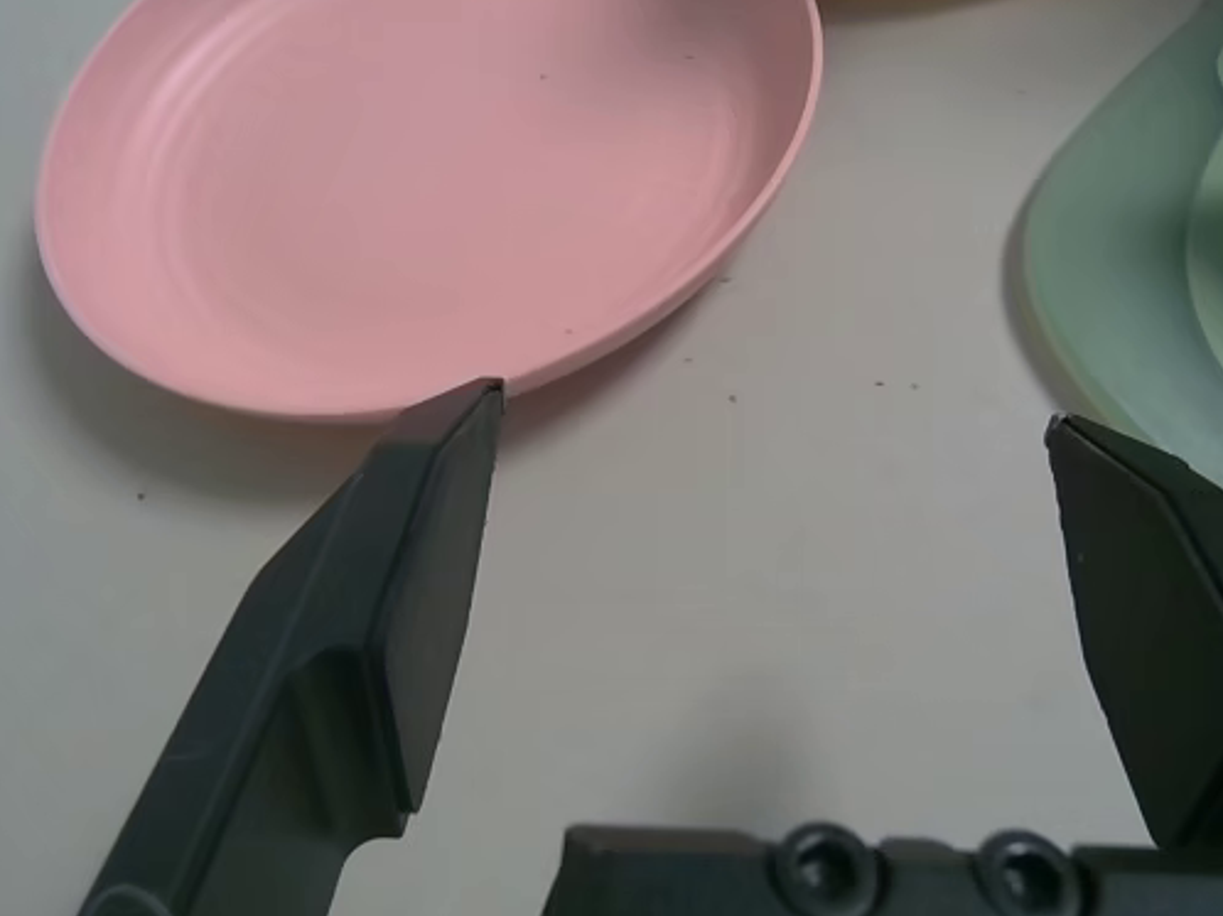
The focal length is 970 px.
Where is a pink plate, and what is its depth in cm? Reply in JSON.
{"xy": [455, 116], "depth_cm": 26.9}
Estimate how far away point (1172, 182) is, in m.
0.230
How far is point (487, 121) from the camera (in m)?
0.267
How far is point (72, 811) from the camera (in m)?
0.191
